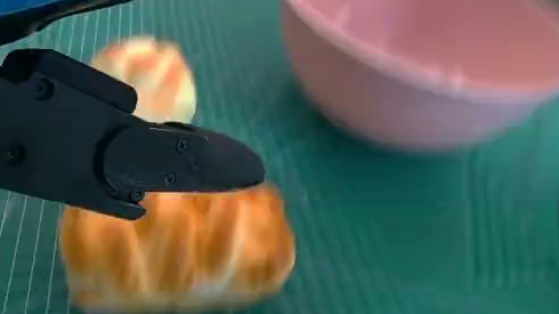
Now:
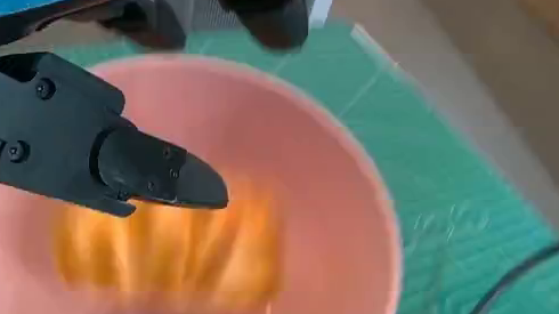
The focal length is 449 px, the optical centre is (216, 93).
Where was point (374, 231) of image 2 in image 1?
[554, 50]
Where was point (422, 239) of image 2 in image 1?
out of view
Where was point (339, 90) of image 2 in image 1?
hidden
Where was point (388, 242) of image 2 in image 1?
out of view
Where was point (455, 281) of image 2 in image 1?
out of view
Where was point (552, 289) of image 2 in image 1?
out of view
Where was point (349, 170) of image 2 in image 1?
[530, 21]
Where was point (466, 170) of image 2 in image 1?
out of view
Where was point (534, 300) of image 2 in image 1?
out of view
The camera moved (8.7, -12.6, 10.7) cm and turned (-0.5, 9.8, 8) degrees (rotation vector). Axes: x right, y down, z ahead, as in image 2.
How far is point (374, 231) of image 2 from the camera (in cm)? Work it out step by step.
In image 1: (554, 50)
Lens distortion: small
Corrected for the turn = (554, 50) rotated by (0.5, -9.8, -8) degrees = (439, 14)
Parallax in y = 14 - 231 = -217 px
Pixels from centre = 14 - 93 = -79 px
Depth = (focal length * move down - pixels from centre * move ahead) / parallax = (449 * (-12.6) - (-79) * 10.7) / (-217) = (-5657.4 - (-845.3)) / (-217) = -4812.1 / (-217) = 22.2 cm
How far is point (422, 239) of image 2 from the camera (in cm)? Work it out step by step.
In image 1: out of view, so can't triangulate
Estimated depth: about 31.8 cm
